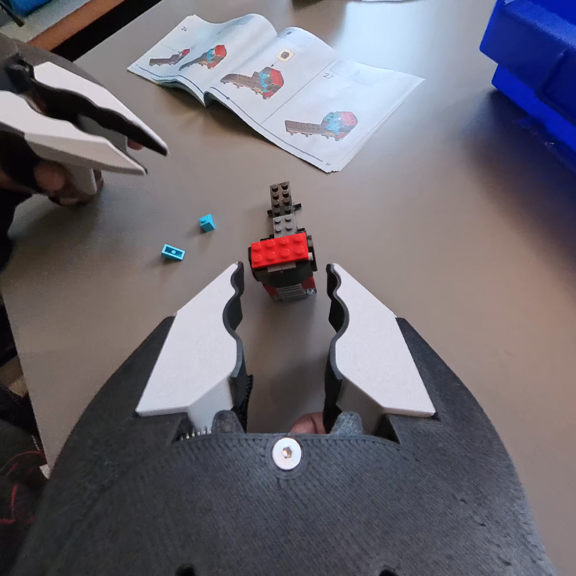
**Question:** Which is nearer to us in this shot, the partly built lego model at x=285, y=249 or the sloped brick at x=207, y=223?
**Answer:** partly built lego model

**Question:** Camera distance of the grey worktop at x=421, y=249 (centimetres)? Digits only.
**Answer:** 16.5

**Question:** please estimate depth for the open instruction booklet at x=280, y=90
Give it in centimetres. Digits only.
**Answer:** 24.7

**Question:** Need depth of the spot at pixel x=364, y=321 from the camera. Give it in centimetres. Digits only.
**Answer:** 9.2

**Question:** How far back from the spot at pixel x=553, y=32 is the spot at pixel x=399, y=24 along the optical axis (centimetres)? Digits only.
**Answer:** 12.0

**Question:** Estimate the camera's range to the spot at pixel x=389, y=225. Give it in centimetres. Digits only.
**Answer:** 17.6

